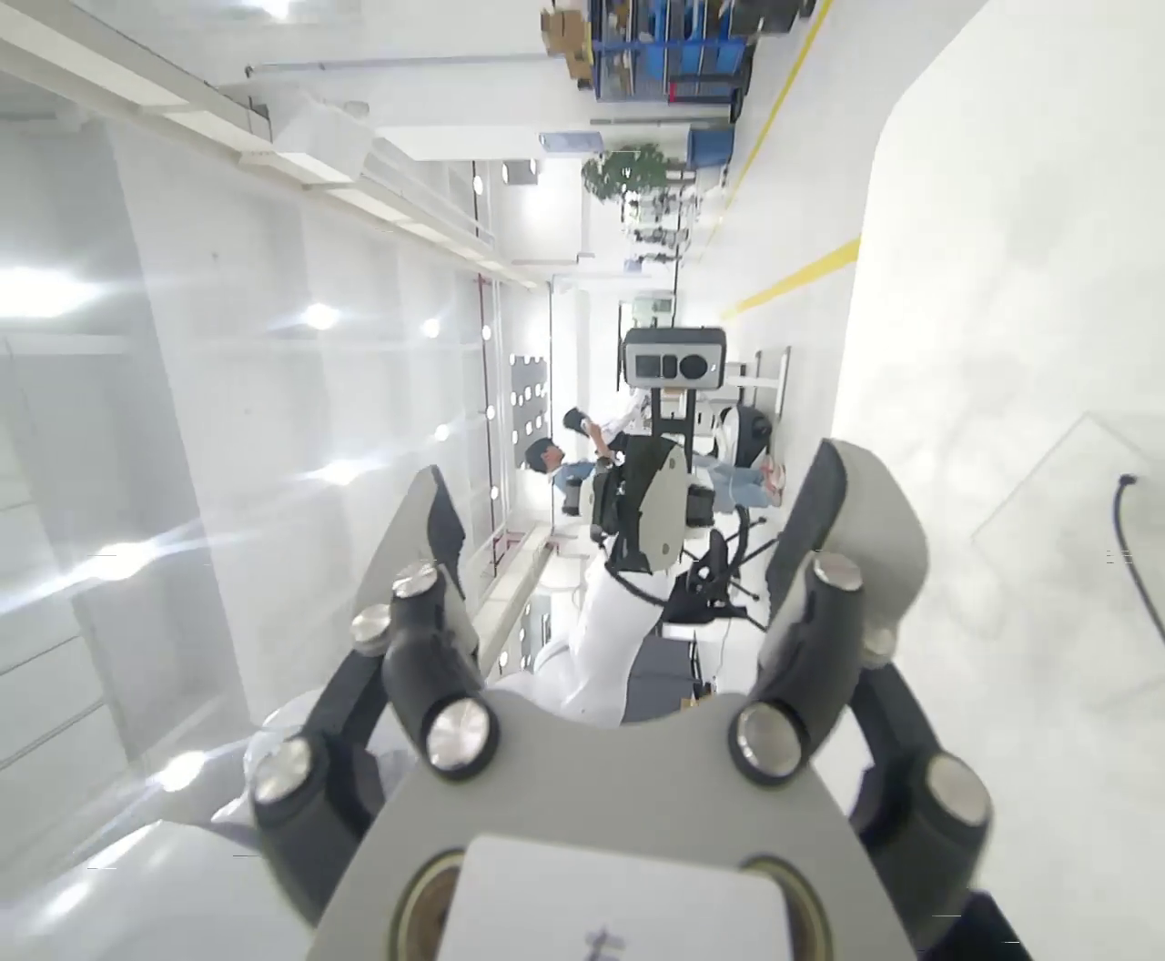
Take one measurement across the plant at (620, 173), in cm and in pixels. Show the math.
Real span ≈ 118.9 cm
Edges: (583, 185), (670, 159)
Span in the image = √((670 − 583)² + (185 − 159)²) = 91 px
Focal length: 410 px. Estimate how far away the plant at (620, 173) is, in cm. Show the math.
Distance = focal length × real span ÷ span in the image = 410 × 118.9 ÷ 91 = 535.7 cm
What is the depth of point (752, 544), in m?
3.034
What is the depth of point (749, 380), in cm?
285.4
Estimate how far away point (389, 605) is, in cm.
8.2
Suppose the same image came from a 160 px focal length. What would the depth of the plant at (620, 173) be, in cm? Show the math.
Distance = focal length × real span ÷ span in the image = 160 × 118.9 ÷ 91 = 209.1 cm
